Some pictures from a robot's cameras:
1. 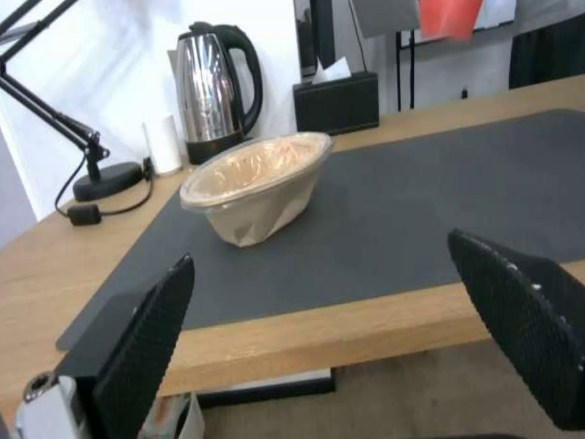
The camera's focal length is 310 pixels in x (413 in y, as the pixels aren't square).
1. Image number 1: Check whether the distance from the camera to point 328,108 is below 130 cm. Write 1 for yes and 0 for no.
1
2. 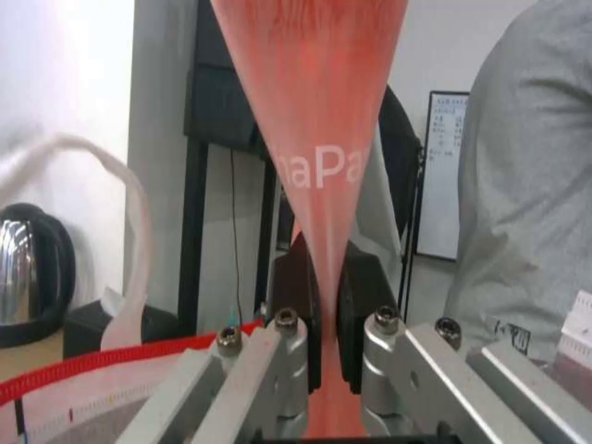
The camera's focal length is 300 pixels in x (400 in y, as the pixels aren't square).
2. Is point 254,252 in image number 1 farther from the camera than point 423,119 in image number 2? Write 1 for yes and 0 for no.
0
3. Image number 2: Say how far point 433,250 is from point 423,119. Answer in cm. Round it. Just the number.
82
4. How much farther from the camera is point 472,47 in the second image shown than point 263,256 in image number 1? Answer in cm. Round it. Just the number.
202
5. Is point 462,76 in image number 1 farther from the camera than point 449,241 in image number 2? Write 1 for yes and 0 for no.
1
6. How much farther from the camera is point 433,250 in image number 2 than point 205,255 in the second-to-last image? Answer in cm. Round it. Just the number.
197
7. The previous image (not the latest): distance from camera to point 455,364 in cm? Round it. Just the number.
128
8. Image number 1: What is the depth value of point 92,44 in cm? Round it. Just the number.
80
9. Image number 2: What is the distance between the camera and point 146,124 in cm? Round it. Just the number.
75
